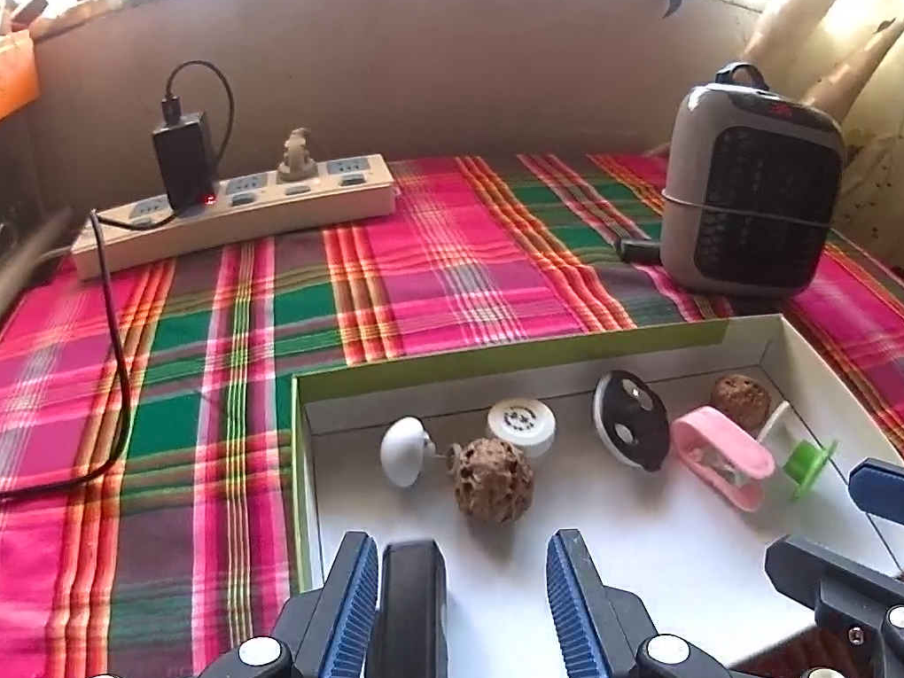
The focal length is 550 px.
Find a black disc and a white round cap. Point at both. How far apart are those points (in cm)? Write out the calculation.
Black disc: pixel (631, 421), depth: about 21.3 cm
White round cap: pixel (523, 425), depth: about 21.3 cm
Difference across the image: about 4.4 cm
Depth difference = 21.3 - 21.3 = 0.0 cm
Total distance = sqrt(difference across the image^2 + depth difference^2) = sqrt(4.4^2 + 0.0^2) = 4.4 cm
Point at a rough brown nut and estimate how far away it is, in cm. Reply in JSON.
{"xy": [494, 487], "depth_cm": 18.5}
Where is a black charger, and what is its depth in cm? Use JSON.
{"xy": [183, 159], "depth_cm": 33.0}
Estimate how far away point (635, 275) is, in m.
0.331
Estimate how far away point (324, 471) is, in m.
0.218
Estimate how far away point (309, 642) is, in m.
0.080
